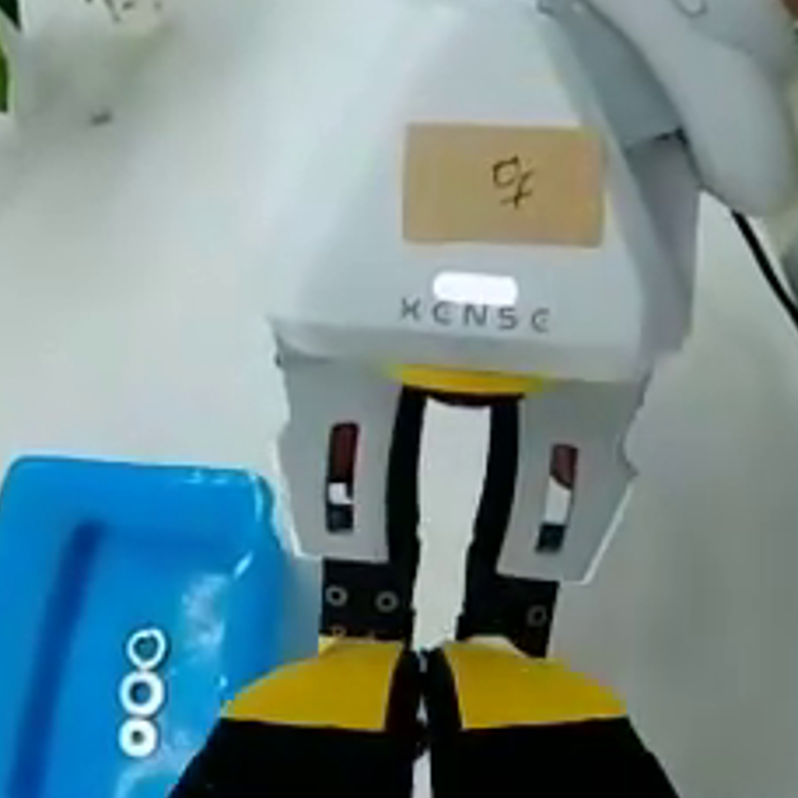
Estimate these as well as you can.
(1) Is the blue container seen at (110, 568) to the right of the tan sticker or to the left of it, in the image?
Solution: left
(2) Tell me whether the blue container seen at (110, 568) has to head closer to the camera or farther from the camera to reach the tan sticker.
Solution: closer
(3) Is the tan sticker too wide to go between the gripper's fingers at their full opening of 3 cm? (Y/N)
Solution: N.
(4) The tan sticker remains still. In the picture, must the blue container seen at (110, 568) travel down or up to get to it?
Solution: up
